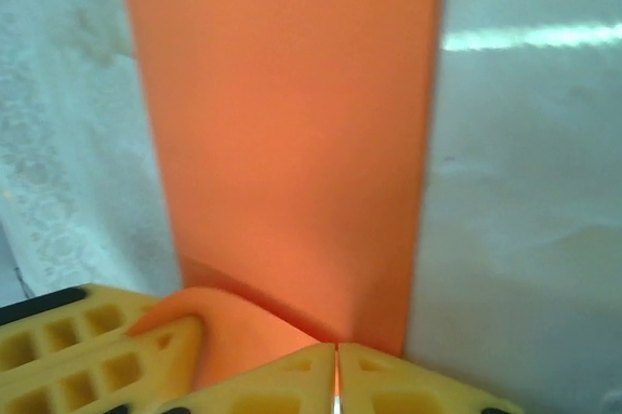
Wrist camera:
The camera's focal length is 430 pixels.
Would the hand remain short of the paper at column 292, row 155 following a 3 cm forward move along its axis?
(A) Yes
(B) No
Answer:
(B) No
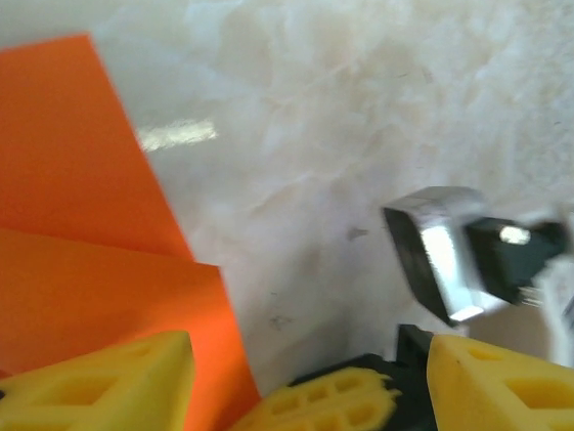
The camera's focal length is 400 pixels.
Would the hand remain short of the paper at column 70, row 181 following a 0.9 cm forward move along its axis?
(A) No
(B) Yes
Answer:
(B) Yes
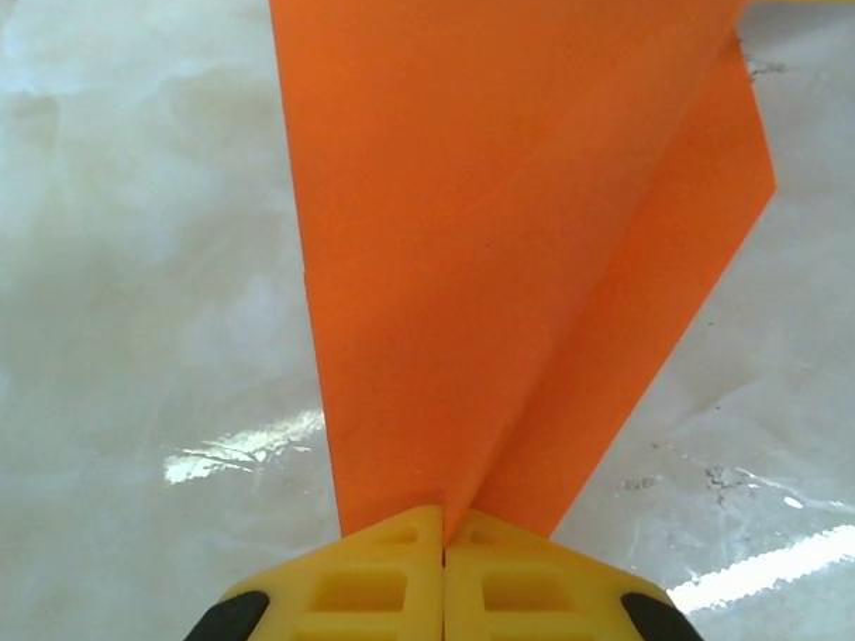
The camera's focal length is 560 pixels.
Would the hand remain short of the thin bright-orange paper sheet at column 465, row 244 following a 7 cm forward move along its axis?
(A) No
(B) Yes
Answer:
(A) No
